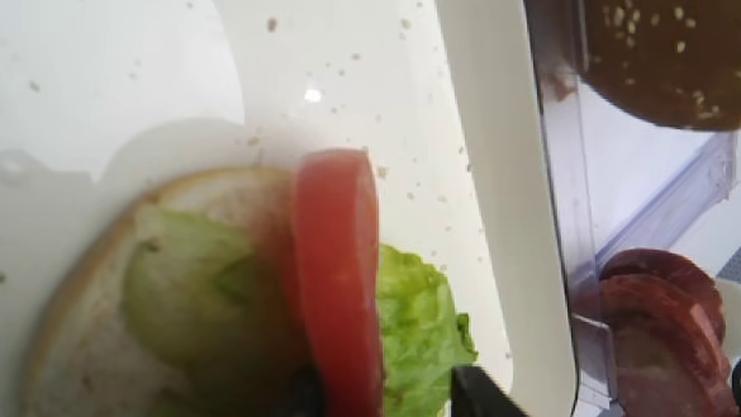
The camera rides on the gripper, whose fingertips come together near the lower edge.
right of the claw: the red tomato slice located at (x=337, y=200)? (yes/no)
no
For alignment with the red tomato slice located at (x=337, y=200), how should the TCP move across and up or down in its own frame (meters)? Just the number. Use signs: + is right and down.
(-0.010, -0.040)
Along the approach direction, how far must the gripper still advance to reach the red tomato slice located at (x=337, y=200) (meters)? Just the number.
0.007
